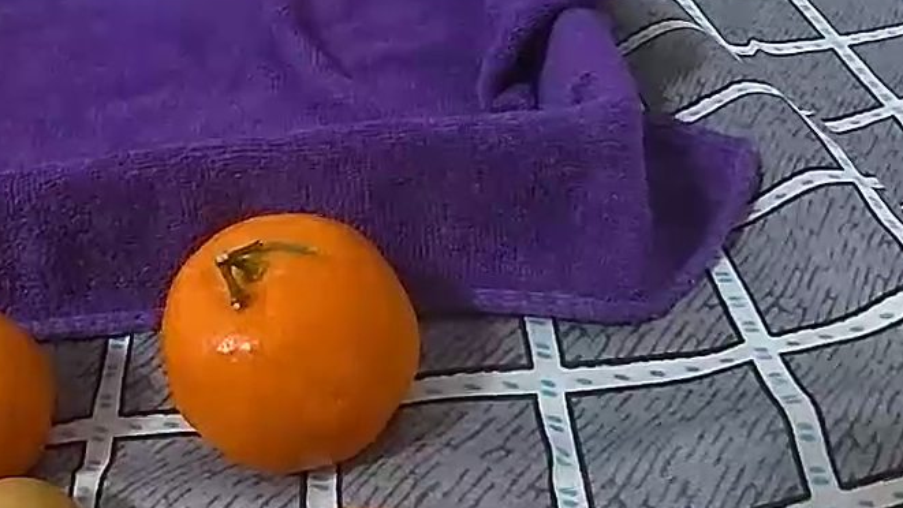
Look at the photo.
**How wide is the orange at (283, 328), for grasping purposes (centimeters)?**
4.0 cm.

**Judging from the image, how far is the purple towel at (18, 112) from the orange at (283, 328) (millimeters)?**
155 mm.

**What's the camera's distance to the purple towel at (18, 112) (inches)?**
9.0 in.

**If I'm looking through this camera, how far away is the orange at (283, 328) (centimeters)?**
12.3 cm.

